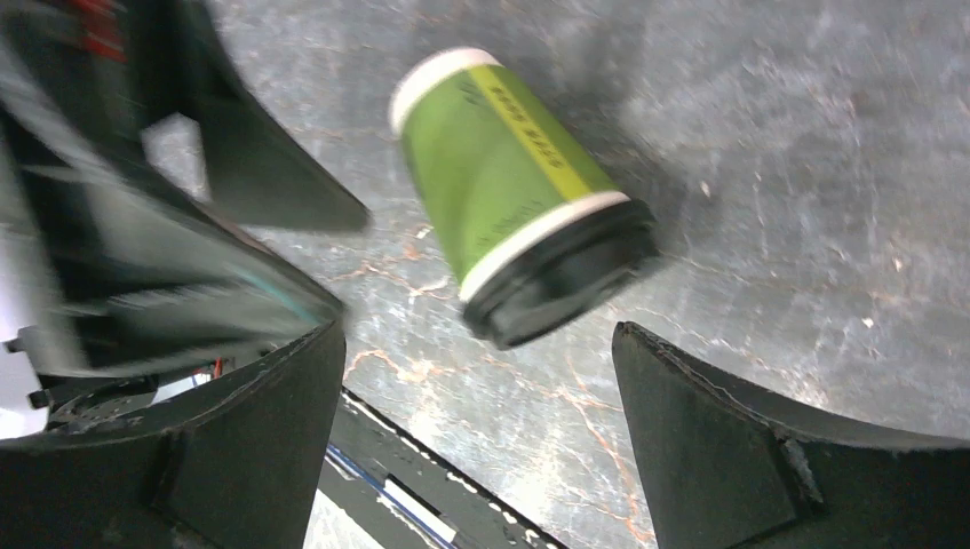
What's the depth of the lid at x=577, y=268 in this frame? Answer: 0.169m.
Gripper needs to go left or right to reach the lid at x=577, y=268? Answer: Right.
